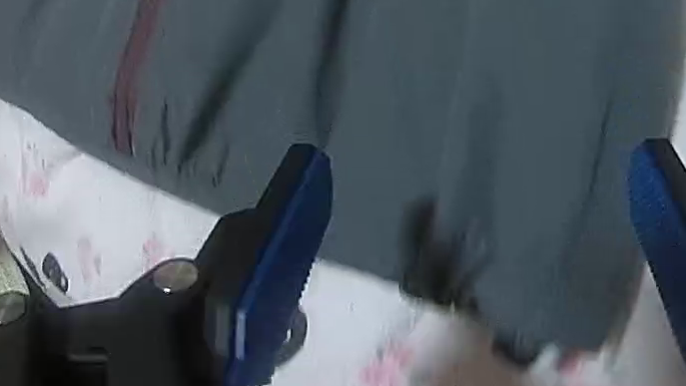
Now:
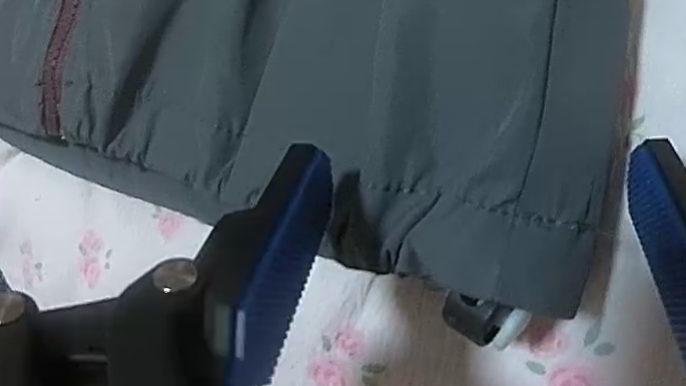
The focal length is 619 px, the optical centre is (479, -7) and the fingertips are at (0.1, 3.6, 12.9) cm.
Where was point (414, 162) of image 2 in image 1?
[477, 221]
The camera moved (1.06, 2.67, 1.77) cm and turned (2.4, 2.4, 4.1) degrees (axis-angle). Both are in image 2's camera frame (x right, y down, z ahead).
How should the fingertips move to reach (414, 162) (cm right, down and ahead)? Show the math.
Match in image 1: (477, 221)
Lens distortion: too large to triangulate
Estimated depth ≈ 12.3 cm
Right of the camera = (x − centre x) × depth ÷ focal length = (414 − 479) × 12.3 ÷ 619 = -1.3 cm
Down from the camera = (y − centre y) × depth ÷ focal length = (162 − (-7)) × 12.3 ÷ 619 = 3.4 cm
From the fingertips = (right, down, depth) − fingertips = (-1.3, 3.4, 12.3) − (0.1, 3.6, 12.9) = (-1.4, -0.2, -0.6) cm
Between the fingers? yes
